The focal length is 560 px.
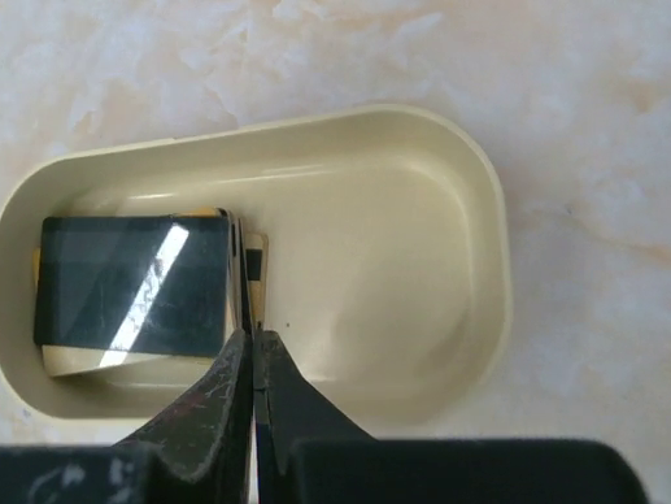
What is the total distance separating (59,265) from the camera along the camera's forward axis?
223mm

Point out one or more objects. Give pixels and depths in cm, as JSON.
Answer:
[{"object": "cream oval dish", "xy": [487, 208], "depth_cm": 20.7}]

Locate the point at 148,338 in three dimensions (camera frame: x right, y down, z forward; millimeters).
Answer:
(-73, 34, 213)

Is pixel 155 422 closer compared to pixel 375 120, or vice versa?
pixel 155 422

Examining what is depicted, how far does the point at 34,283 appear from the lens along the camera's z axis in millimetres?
223

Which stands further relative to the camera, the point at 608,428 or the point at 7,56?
the point at 7,56

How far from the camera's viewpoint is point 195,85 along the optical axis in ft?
0.805

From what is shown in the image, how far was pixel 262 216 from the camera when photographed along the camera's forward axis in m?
0.233

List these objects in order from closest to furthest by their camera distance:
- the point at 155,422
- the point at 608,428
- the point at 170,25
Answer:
the point at 155,422 → the point at 608,428 → the point at 170,25

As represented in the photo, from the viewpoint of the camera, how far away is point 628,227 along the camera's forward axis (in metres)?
0.210

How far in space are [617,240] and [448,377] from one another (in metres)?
0.076

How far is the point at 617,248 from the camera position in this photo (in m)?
0.210

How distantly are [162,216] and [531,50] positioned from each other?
155 millimetres

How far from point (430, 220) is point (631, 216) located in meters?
0.069

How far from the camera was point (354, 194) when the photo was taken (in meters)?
0.228

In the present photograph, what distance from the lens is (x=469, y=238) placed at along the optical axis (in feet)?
0.715

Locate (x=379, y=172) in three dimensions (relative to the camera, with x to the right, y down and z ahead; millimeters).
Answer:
(17, -32, 227)

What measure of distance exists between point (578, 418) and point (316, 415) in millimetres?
149
